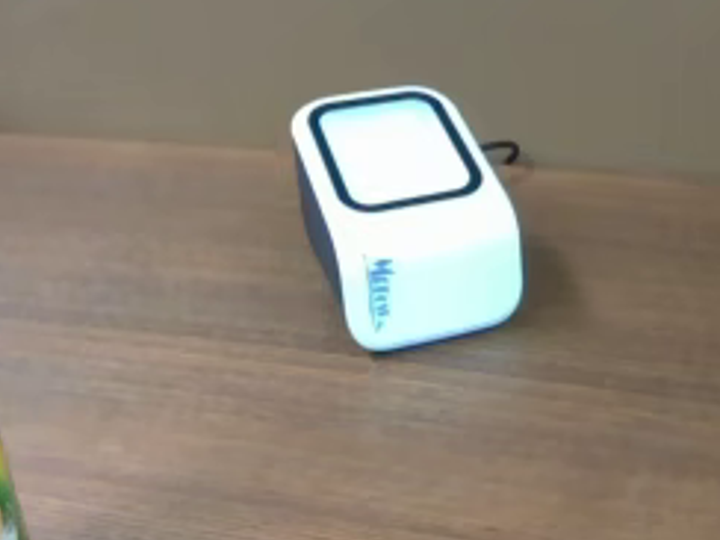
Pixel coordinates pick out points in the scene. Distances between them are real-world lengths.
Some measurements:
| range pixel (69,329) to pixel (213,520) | 17 cm |
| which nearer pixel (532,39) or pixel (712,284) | Pixel (712,284) |
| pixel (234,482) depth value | 39 cm |
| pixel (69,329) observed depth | 49 cm |
